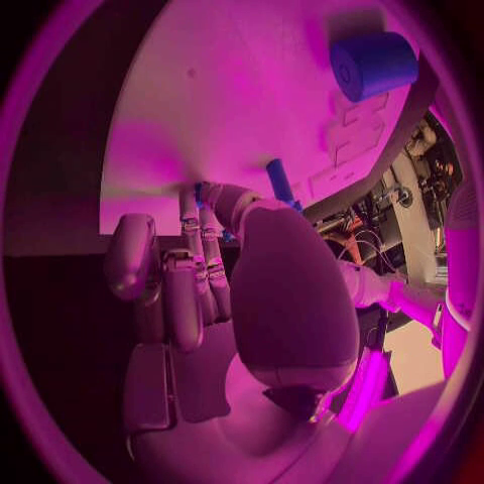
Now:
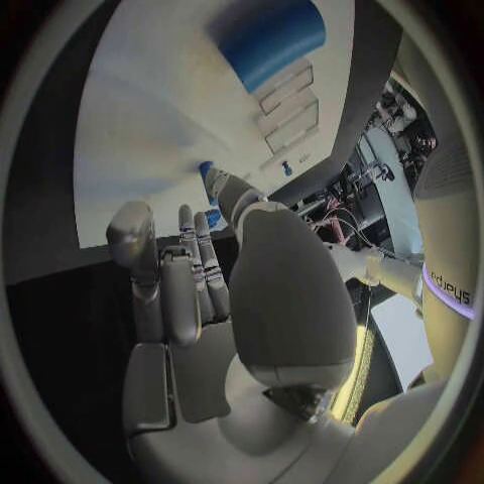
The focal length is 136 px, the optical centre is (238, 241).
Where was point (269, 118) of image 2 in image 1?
[345, 131]
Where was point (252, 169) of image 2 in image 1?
[302, 179]
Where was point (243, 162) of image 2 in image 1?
[301, 170]
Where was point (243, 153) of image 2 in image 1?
[305, 160]
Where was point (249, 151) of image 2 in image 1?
[310, 159]
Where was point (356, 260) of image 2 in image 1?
[380, 285]
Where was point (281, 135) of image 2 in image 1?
[348, 149]
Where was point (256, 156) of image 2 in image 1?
[314, 166]
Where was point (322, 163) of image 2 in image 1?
[357, 183]
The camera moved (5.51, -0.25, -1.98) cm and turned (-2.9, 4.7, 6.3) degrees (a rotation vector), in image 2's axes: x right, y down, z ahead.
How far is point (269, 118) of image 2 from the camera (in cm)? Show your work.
In image 1: (345, 131)
Lens distortion: too large to triangulate
Depth by eye ≈ 11.6 cm
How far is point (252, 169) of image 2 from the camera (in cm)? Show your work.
In image 1: (302, 179)
Lens distortion: too large to triangulate
Depth by eye ≈ 21.2 cm
